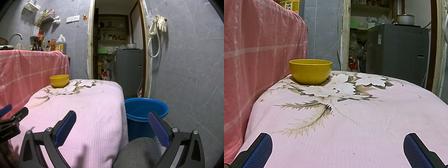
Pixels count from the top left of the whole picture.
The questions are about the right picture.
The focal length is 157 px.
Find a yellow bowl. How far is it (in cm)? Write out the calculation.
Pixel: (310, 71)
Endpoints: (290, 72), (330, 72)
Apparent size = 330 - 290 = 40 px
Real size ≈ 12.2 cm
Depth = focal length · real size / apparent size = 157 · 12.2 / 40 = 47.9 cm
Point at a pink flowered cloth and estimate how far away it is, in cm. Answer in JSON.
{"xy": [348, 135], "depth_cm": 20.8}
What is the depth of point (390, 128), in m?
0.225
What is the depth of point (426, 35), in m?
1.250
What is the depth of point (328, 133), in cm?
20.9
